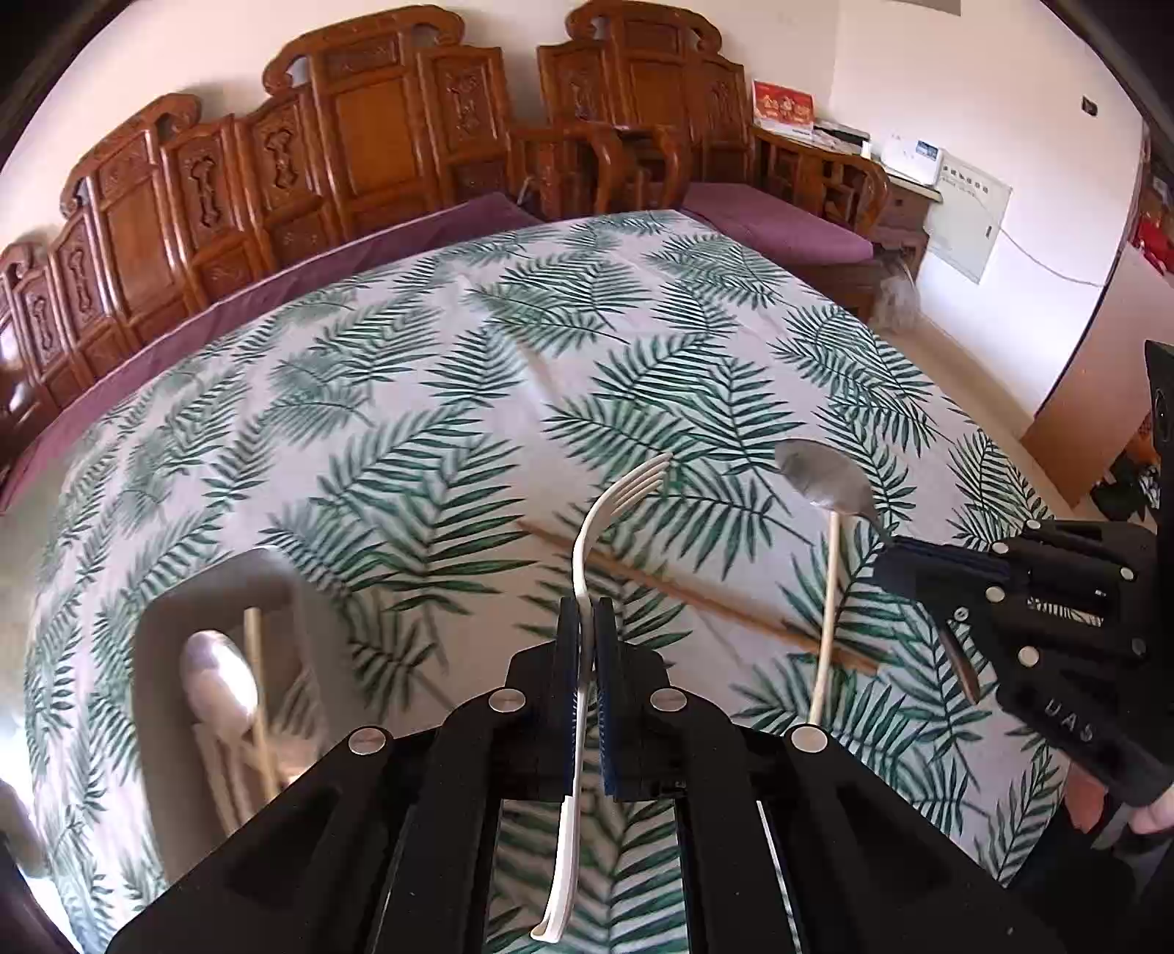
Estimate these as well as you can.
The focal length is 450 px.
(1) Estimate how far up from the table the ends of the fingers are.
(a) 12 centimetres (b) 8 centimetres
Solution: (b)
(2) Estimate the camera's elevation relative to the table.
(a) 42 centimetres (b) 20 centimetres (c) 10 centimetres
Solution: (b)
